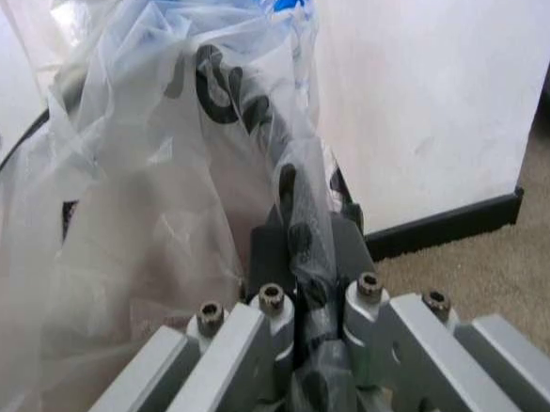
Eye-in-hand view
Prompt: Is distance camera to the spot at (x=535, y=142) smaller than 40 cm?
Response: No.

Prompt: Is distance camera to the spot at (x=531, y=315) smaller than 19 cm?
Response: No.

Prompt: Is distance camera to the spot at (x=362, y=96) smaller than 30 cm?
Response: No.

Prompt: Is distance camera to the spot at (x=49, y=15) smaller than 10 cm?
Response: No.

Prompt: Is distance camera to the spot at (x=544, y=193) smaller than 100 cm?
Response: Yes.

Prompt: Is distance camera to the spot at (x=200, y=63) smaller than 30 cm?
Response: Yes.

